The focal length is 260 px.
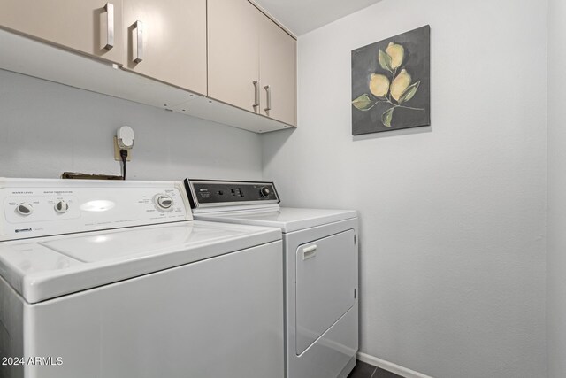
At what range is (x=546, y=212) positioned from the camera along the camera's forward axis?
1184 millimetres

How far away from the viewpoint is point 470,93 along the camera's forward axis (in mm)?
1345

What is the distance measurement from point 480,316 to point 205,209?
151cm

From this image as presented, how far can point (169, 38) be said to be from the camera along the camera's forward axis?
1.15 meters

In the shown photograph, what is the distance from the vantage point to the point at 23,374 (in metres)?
0.46

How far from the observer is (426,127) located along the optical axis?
1469mm

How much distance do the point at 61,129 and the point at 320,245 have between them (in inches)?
50.6

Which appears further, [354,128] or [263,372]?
[354,128]

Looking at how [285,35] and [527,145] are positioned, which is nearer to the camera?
[527,145]

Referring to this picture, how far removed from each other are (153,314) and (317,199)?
1.42 metres

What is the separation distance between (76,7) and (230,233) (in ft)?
3.06

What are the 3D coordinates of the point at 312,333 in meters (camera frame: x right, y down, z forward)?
(0.13, 0.64, 1.17)

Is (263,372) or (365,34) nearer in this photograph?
(263,372)

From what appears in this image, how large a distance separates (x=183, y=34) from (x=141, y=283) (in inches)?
43.8

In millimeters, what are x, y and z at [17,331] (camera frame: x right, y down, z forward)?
(-495, 265, 491)

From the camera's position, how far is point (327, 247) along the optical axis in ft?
4.26

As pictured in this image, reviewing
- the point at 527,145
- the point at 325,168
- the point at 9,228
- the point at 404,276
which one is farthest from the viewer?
the point at 325,168

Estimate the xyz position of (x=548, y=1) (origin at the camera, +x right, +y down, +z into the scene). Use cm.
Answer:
(115, -81, 114)

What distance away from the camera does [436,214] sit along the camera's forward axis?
145 cm

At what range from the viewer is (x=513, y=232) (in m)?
1.26

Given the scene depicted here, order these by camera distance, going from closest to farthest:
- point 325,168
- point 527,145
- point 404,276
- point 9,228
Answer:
point 9,228 → point 527,145 → point 404,276 → point 325,168

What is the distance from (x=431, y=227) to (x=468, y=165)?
0.37 metres

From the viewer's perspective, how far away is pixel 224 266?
2.54 feet
